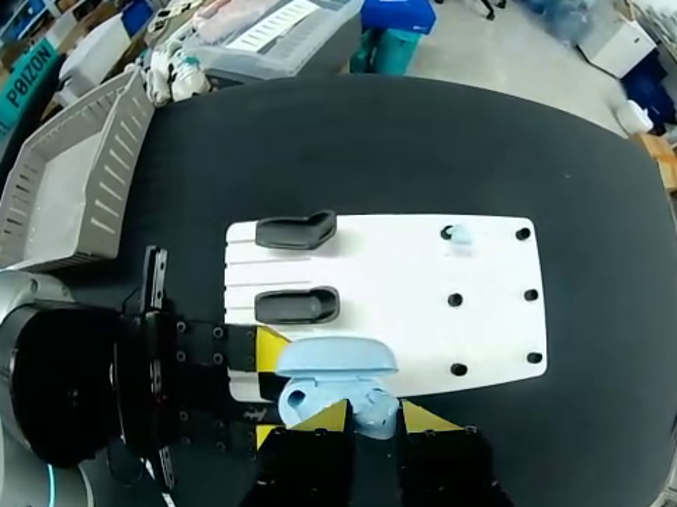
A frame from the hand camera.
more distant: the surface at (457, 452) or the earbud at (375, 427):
earbud at (375, 427)
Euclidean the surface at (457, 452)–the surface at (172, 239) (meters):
0.30
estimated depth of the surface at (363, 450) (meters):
0.22
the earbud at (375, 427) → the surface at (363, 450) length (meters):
0.16
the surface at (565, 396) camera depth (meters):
0.21
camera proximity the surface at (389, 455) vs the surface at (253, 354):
surface at (253, 354)
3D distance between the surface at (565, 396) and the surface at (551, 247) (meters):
0.16
